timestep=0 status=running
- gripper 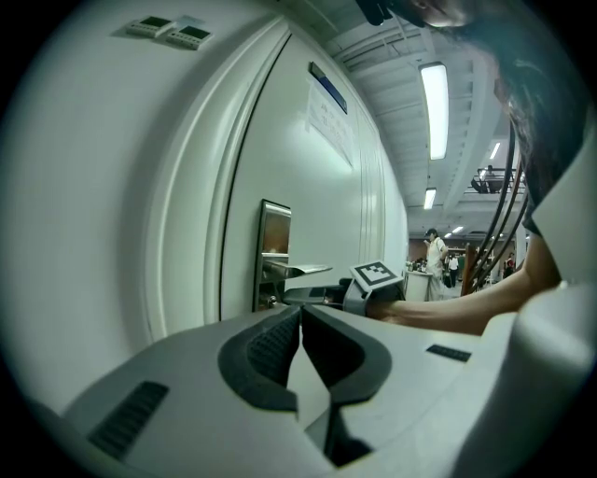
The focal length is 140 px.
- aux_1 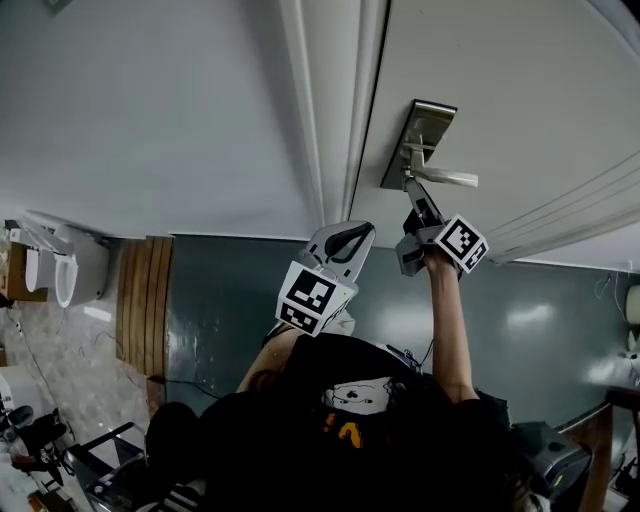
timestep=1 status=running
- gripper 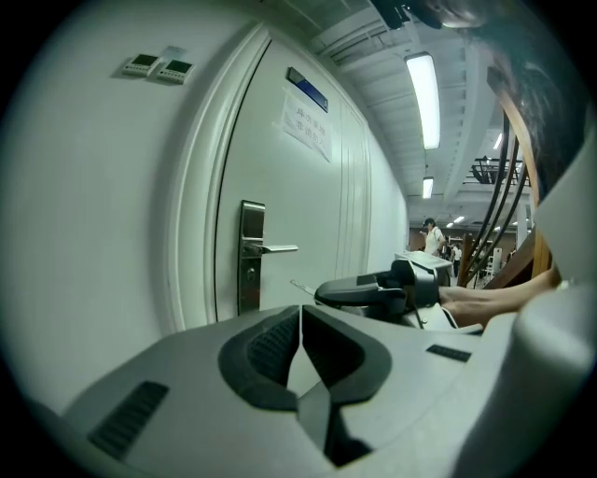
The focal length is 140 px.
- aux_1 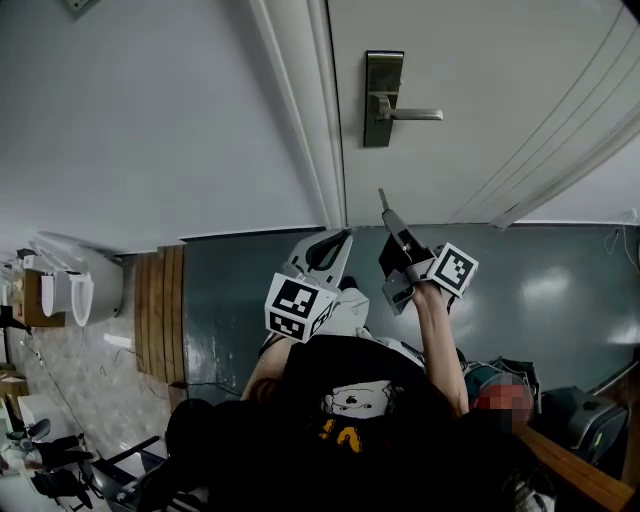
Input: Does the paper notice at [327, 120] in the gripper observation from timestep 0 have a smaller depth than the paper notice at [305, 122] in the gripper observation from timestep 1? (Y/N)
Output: Y
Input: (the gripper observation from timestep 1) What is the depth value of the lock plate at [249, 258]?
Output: 373 millimeters
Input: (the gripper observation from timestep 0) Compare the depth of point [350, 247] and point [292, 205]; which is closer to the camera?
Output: point [292, 205]
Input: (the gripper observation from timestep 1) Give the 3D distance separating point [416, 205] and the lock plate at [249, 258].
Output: 4779 millimeters
